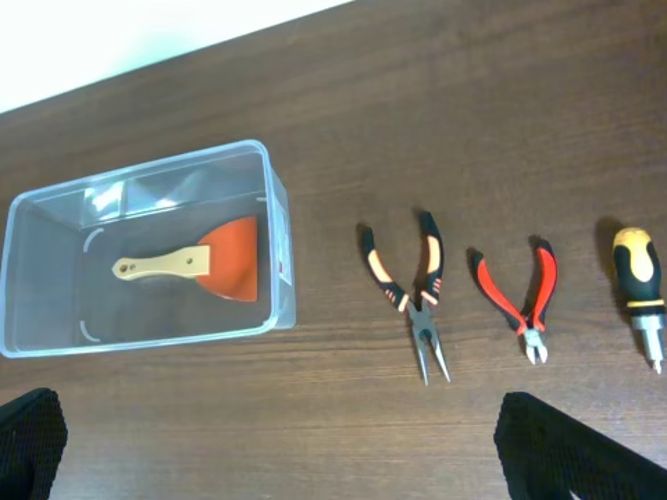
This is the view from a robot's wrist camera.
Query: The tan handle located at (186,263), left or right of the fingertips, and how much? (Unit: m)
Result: 0.109 metres left
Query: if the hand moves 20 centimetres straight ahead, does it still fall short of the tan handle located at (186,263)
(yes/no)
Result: Yes
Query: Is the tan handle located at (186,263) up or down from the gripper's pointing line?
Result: Down
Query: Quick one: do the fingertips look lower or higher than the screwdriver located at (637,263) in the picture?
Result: Lower
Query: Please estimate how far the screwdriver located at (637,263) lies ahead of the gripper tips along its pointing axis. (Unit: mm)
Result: 263 millimetres
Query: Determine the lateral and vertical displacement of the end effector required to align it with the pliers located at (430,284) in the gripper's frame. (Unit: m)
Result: 0.142 metres right; 0.138 metres down
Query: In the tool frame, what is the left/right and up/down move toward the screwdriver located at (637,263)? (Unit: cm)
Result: 29.5 centimetres right; 9.4 centimetres down
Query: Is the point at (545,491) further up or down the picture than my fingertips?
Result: Down
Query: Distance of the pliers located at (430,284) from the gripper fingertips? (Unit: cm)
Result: 36.6 centimetres
